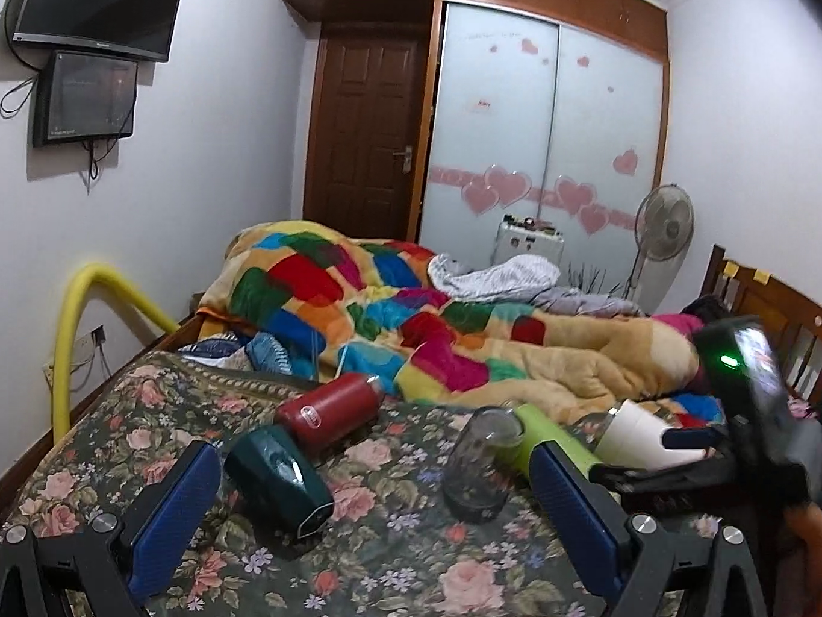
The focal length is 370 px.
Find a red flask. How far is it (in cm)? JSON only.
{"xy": [325, 414], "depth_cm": 36.2}
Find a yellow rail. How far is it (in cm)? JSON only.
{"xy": [94, 273], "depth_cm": 96.7}
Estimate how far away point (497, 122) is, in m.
1.792
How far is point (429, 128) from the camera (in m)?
1.851
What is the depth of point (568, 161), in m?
1.790
